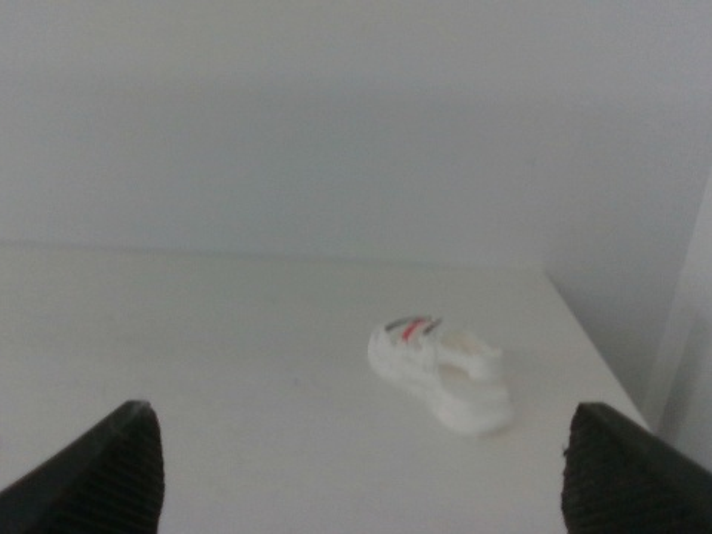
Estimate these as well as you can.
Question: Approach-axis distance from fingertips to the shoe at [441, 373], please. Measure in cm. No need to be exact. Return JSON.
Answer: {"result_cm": 29}

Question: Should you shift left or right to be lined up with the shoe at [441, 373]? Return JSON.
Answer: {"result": "right"}

